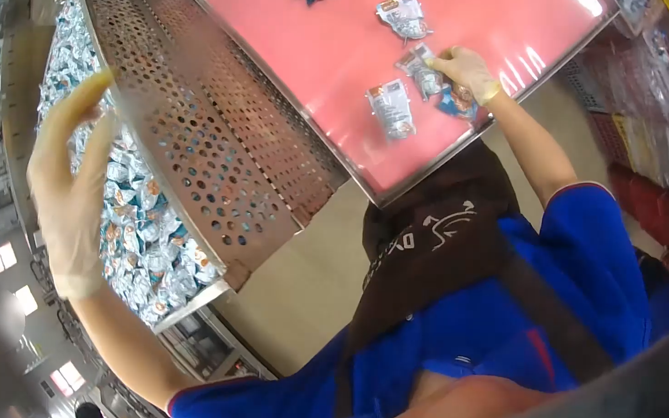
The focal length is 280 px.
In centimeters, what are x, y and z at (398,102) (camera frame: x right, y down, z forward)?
(12.8, -20.8, 51.9)

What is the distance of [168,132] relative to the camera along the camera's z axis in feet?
1.01

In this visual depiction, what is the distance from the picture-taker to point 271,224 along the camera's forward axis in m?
0.37

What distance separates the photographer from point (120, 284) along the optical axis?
49.9 cm

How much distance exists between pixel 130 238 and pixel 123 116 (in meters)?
0.21

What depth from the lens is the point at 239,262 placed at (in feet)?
0.97

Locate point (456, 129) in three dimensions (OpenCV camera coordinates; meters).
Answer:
(0.277, -0.177, 0.578)

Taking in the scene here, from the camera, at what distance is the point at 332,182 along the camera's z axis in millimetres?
585

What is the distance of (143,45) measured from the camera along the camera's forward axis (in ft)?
1.10

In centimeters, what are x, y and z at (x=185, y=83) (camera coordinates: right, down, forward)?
(-24.3, -20.3, 37.9)

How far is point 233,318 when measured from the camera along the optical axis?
2.25 meters

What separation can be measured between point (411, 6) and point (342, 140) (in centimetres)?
34.1

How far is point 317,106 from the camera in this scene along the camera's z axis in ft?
2.07

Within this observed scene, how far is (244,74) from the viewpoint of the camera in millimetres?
551

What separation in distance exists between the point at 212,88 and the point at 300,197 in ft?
0.82
